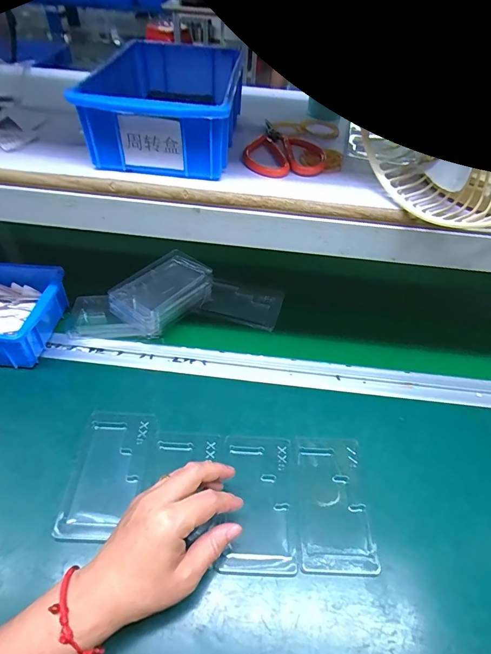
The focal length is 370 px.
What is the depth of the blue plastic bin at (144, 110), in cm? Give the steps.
Edge pixels: (65, 96), (241, 96)
Actual size ≈ 17.9 cm
Size in the image = 241 - 65 = 176 px
Depth = focal length * actual size / size in the image = 370 * 17.9 / 176 = 37.6 cm
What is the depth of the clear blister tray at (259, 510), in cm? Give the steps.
Edge pixels: (262, 437), (255, 574)
Actual size ≈ 13.9 cm
Size in the image = sqrt((262 - 255)^2 + (574 - 437)^2) = 137 px
Depth = focal length * actual size / size in the image = 370 * 13.9 / 137 = 37.5 cm
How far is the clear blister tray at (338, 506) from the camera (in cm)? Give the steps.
Edge pixels: (331, 438), (341, 574)
Actual size ≈ 14.0 cm
Size in the image = sqrt((341 - 331)^2 + (574 - 438)^2) = 136 px
Depth = focal length * actual size / size in the image = 370 * 14.0 / 136 = 38.1 cm
